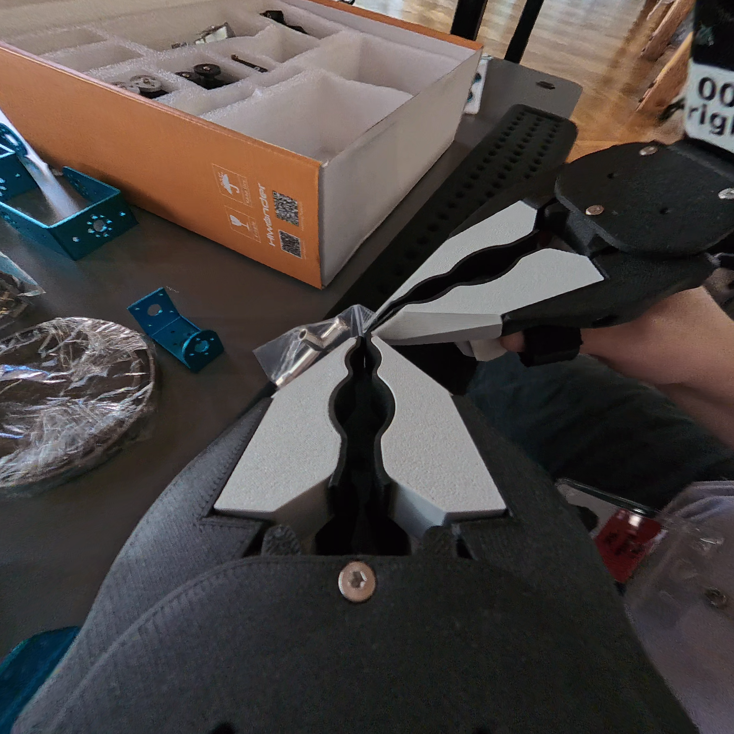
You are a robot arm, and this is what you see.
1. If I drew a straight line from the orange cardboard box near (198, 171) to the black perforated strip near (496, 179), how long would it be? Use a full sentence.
Measured point to point, the orange cardboard box near (198, 171) and the black perforated strip near (496, 179) are 272 mm apart.
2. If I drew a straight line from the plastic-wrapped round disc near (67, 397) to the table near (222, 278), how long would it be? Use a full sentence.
Measured point to point, the plastic-wrapped round disc near (67, 397) and the table near (222, 278) are 116 mm apart.
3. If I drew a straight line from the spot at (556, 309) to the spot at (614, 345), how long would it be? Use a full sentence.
Measured point to point, the spot at (556, 309) and the spot at (614, 345) are 57 mm apart.
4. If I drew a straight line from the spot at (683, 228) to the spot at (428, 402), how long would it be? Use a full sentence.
Measured point to point, the spot at (683, 228) and the spot at (428, 402) are 119 mm apart.
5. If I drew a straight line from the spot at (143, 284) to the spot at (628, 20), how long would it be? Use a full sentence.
Measured point to point, the spot at (143, 284) and the spot at (628, 20) are 7768 mm apart.
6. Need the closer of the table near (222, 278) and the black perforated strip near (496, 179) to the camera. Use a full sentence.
Checking the table near (222, 278) against the black perforated strip near (496, 179), the one with less depth is the table.
